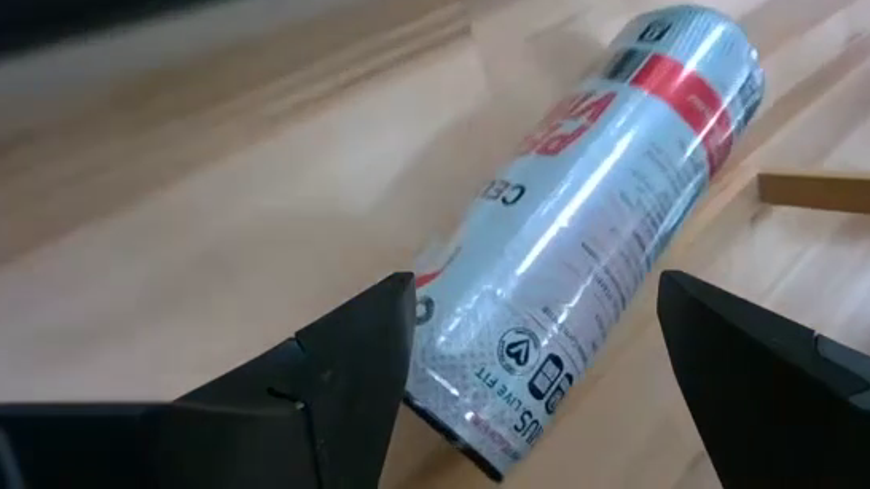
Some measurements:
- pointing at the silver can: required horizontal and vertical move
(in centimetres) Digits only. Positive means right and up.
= (+1.6, +0.7)
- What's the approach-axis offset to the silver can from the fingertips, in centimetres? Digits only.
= 2.6
